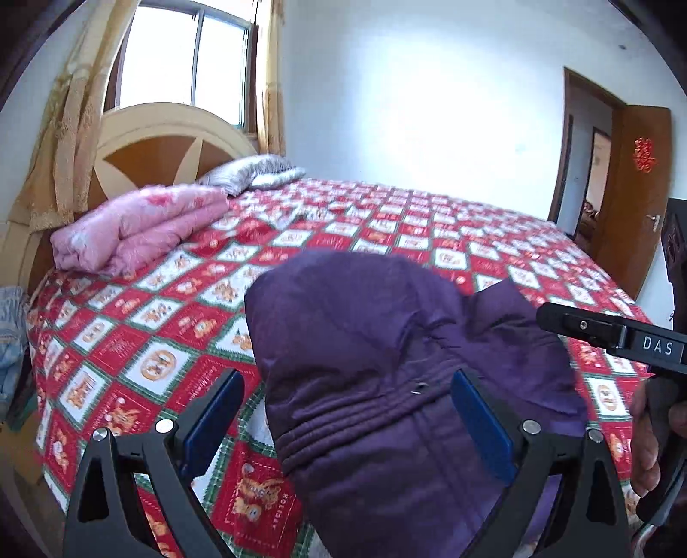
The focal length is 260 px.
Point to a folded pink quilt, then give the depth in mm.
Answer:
[138,228], 485 mm

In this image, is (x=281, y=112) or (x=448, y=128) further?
(x=448, y=128)

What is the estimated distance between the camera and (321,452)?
0.437ft

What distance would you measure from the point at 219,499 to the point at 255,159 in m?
1.49

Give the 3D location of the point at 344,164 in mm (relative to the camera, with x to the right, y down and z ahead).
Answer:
(-12, -1181, 2166)

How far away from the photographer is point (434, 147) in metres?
1.91

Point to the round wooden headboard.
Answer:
[168,142]

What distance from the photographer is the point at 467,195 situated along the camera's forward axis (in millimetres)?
2041

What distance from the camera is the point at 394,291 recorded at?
240mm

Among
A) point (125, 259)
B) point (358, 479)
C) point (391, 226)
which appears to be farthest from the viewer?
point (391, 226)

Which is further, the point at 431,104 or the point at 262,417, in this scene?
the point at 431,104

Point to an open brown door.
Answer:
[631,185]

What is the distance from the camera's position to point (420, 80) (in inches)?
63.05

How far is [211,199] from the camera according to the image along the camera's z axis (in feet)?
2.45

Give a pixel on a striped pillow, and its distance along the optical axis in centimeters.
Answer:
(253,172), 119.8 centimeters

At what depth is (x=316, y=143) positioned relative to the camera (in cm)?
211.2

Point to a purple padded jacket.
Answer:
(387, 344)

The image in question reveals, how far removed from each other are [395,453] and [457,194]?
237.3 cm

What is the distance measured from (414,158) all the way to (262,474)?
235.1 cm

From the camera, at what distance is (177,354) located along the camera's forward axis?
29.0 cm

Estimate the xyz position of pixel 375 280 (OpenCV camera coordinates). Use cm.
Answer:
(2.8, -1.4, 24.8)
